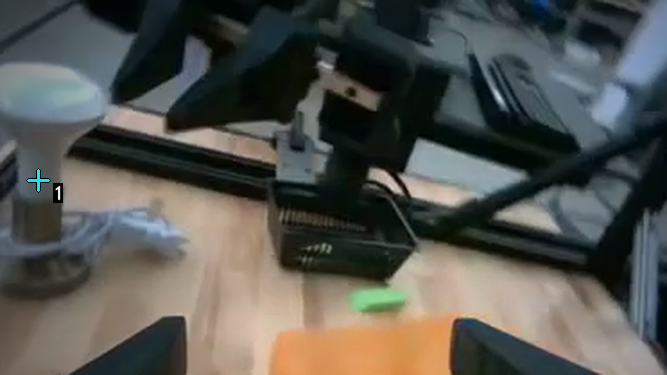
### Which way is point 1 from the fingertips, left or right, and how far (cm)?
19.2 centimeters left

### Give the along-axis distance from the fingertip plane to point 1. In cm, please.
34.8 centimeters

